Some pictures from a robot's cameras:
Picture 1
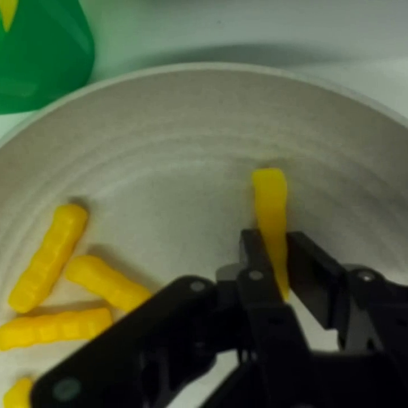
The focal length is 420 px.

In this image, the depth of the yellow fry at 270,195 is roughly 16.9 centimetres.
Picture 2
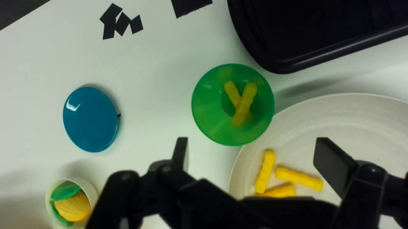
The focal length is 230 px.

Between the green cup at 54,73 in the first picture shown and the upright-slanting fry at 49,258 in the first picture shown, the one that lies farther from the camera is the upright-slanting fry.
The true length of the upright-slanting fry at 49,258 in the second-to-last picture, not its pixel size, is 5.4 centimetres.
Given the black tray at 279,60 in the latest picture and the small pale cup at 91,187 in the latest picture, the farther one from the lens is the small pale cup.
